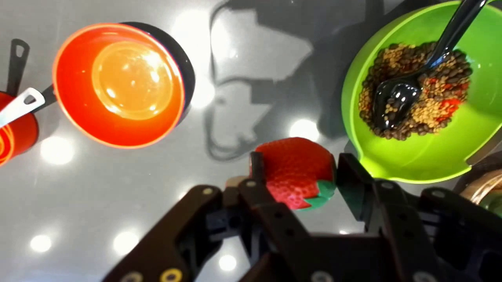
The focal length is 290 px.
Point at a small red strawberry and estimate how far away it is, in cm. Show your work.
Location: (299, 161)
Edges: (289, 138), (311, 207)
Span in the image = sqrt((311 - 289)^2 + (207 - 138)^2) = 72 px
Actual span ≈ 4.2 cm
Depth = focal length * actual span / span in the image = 290 * 4.2 / 72 = 16.9 cm
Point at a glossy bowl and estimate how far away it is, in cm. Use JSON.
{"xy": [120, 132], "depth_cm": 35.9}
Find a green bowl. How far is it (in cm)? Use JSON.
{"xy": [422, 159], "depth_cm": 36.3}
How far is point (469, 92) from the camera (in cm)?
35.3
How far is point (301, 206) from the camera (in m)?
0.155
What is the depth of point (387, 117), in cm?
36.9
